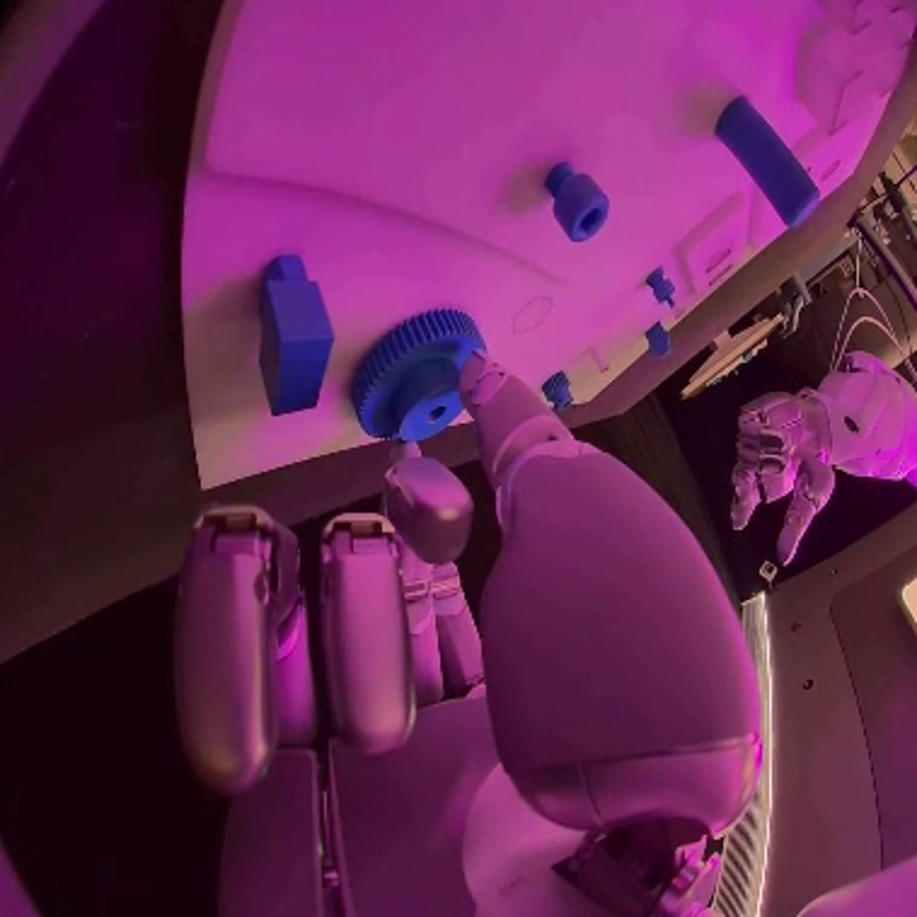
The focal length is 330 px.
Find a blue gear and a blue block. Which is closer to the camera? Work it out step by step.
Blue gear: at (417, 373), depth ≈ 11.4 cm
Blue block: at (293, 330), depth ≈ 5.4 cm
Depths: 5.4 < 11.4
Answer: blue block
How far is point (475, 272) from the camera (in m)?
0.10
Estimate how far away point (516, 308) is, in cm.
13.7
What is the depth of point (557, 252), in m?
0.11
